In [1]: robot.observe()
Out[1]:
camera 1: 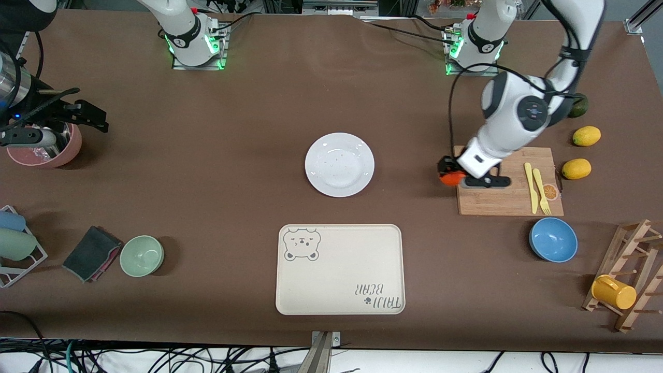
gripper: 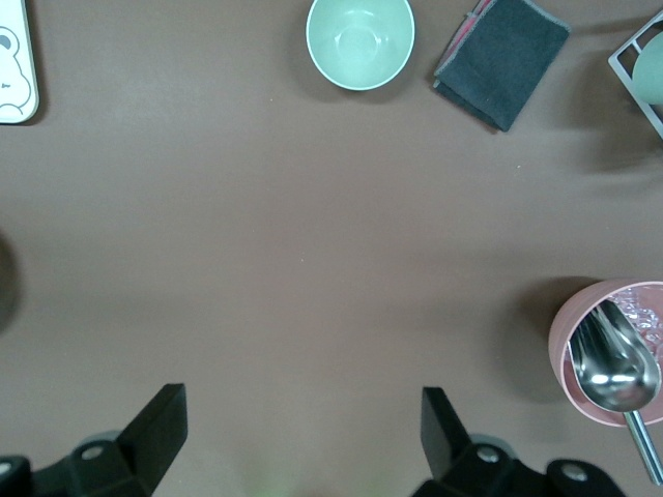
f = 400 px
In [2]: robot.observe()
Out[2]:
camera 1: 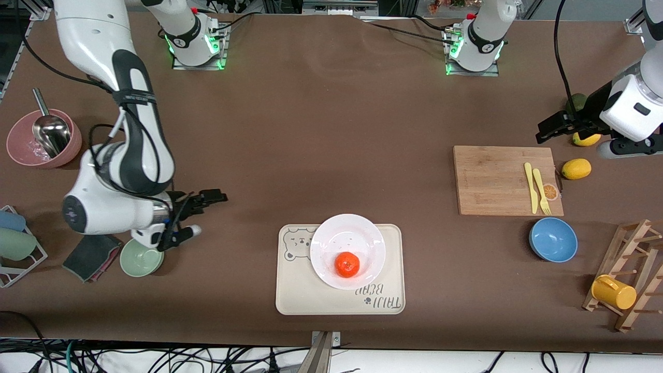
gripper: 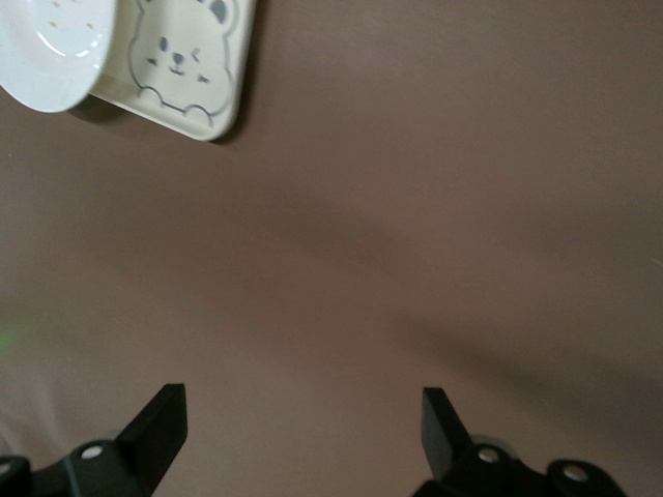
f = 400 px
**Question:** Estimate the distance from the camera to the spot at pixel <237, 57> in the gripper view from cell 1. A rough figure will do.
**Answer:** Roughly 49 centimetres.

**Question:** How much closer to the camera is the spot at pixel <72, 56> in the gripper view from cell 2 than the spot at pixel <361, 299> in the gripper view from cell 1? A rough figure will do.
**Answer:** 20 centimetres.

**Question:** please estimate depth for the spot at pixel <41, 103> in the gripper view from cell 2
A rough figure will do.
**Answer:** Roughly 37 centimetres.

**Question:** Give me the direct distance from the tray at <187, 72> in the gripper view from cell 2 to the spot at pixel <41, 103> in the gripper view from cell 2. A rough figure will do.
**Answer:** Roughly 16 centimetres.

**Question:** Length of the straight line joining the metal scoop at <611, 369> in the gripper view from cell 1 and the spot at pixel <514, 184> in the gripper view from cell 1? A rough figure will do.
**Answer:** Roughly 27 centimetres.

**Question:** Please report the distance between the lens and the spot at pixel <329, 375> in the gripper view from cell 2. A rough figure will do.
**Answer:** Roughly 34 centimetres.

